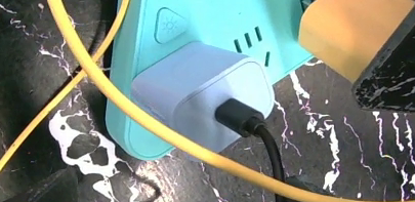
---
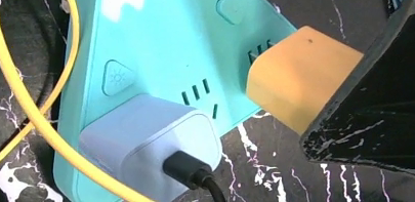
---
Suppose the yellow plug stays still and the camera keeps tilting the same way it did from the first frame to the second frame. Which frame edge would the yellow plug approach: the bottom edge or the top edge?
The bottom edge
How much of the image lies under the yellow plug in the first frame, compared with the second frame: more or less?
More
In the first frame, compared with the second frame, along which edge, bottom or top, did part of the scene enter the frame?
Bottom
